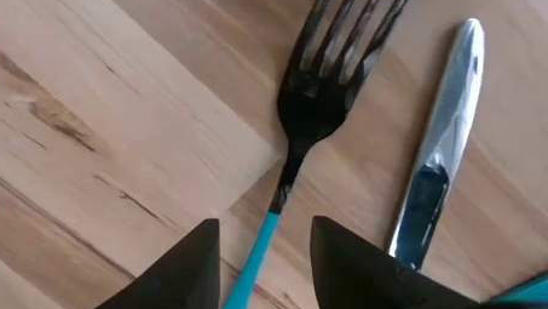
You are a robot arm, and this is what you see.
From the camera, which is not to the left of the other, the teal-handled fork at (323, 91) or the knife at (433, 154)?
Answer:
the knife
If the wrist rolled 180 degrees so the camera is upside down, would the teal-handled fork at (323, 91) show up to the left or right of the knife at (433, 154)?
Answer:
right
